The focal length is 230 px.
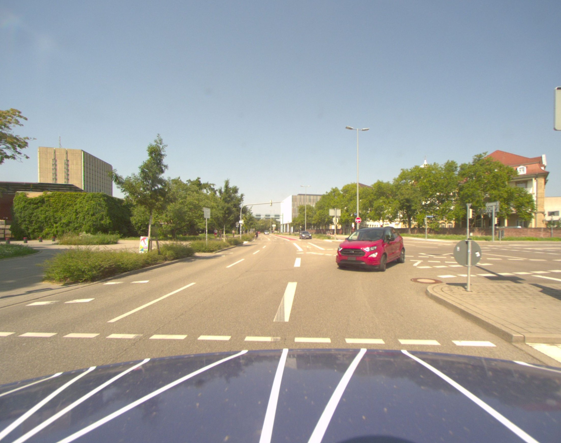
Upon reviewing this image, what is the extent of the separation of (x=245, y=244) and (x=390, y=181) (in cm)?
5502

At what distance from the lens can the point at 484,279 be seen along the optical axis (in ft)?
23.8

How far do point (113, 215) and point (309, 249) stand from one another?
86.7 feet

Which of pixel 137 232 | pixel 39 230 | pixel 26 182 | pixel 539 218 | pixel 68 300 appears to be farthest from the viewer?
pixel 539 218

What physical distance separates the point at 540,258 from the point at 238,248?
20.4m

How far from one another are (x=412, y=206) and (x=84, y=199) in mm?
52807

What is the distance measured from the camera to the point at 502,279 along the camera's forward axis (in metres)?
7.09

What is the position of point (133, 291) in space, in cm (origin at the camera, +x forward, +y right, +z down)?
(667, -425, 205)

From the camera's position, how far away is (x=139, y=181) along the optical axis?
10.7 m

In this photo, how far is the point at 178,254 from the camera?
12486 millimetres

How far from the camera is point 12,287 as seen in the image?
698cm

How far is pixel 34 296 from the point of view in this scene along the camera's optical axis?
618 cm

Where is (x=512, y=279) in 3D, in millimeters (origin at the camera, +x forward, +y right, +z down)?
(7033, 7357, 1857)

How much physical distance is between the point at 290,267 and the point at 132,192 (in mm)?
7477

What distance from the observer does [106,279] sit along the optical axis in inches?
311

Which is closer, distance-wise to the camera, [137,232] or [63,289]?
[63,289]

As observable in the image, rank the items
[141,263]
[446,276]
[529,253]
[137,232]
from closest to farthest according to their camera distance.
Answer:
[446,276]
[141,263]
[529,253]
[137,232]

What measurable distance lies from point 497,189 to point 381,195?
27.4m

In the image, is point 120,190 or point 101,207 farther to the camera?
point 101,207

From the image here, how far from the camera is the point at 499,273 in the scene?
318 inches

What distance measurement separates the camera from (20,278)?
8.03 metres

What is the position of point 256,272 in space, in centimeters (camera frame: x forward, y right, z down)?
(937, -97, 209)

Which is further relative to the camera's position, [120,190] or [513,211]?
[513,211]
